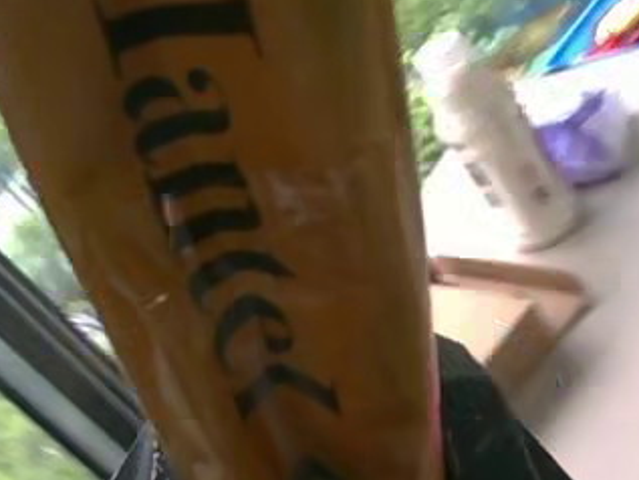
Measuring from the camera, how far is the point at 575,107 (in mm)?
647

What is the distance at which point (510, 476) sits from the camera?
65 mm

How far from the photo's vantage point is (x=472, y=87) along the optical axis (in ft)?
1.797

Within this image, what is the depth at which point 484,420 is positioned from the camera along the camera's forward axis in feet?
0.234

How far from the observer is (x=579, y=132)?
0.641 m

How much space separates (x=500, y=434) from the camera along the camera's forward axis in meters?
0.070

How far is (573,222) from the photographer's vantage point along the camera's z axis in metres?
0.627
